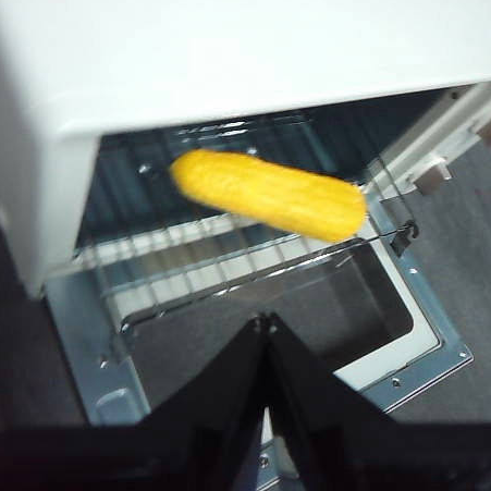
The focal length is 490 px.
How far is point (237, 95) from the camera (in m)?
0.203
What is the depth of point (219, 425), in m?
0.077
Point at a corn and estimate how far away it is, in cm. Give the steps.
Pixel: (268, 196)
Opposite edges: (169, 167), (365, 219)
Apparent size = √((365 - 169)² + (219 - 167)²) = 203 px
True size ≈ 12.7 cm
Distance from the camera = focal length · true size / apparent size = 490 · 12.7 / 203 = 30.7 cm
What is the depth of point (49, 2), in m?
0.186
